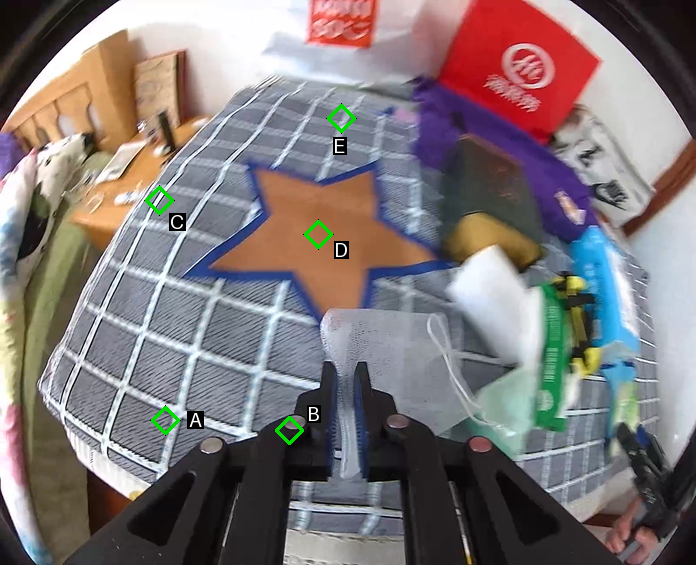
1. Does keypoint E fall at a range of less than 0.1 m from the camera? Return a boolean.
False
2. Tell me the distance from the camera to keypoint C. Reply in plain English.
It's roughly 0.173 m from the lens.
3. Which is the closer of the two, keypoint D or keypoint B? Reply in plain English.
Keypoint B sits closer.
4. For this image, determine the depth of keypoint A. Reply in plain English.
Keypoint A sits about 0.124 m away.
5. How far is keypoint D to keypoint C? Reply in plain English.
I'd say 0.141 m.
